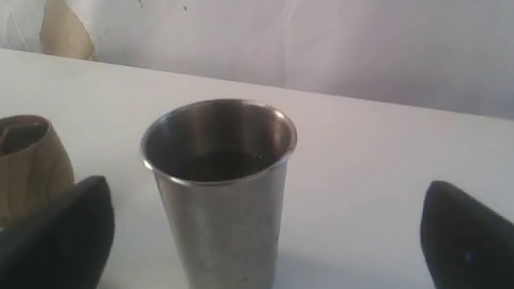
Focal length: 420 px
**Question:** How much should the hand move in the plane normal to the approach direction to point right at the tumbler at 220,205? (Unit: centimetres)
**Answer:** Left by 2.3 centimetres and down by 4.8 centimetres

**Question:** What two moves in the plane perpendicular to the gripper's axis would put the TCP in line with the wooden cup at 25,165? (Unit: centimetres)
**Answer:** Left by 18.6 centimetres and down by 8.6 centimetres

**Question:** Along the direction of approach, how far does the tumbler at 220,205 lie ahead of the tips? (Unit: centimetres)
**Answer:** Roughly 8.4 centimetres

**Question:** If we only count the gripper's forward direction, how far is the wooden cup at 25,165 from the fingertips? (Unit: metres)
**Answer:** Roughly 0.200 metres

